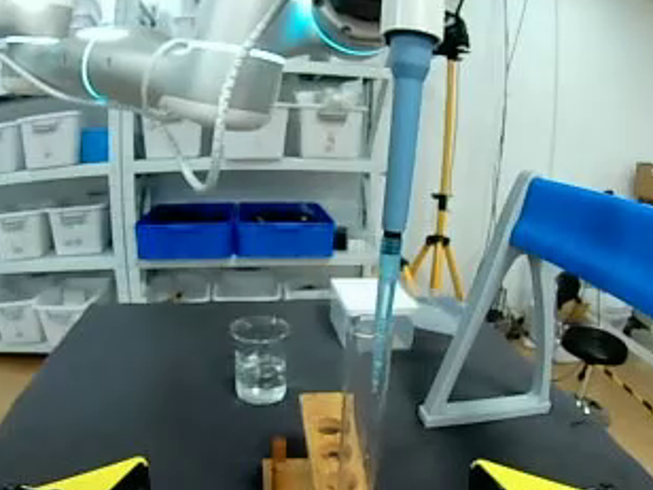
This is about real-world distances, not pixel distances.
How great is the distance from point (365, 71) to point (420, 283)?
1.236 meters

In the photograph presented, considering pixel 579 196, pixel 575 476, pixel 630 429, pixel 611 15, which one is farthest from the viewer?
pixel 611 15

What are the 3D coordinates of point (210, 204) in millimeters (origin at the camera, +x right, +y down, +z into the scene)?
(-600, -220, 2291)

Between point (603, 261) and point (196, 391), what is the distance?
43.9 cm

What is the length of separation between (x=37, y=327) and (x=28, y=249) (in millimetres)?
377

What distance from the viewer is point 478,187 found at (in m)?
2.565

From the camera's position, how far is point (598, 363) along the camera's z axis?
150.0 centimetres

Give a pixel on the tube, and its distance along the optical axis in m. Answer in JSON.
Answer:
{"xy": [372, 389], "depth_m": 0.194}

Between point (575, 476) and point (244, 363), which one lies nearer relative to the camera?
point (575, 476)

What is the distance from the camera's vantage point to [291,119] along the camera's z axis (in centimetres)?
192.3

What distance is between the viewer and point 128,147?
1.724 meters

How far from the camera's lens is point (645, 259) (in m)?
0.237

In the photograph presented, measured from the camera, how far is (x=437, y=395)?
436 mm

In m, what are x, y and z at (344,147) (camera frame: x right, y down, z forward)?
(0.078, -0.421, 1.895)

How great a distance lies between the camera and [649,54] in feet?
8.425

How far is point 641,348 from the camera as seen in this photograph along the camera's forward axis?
1.918m

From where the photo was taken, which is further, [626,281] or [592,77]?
[592,77]

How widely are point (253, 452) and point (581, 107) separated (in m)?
3.060
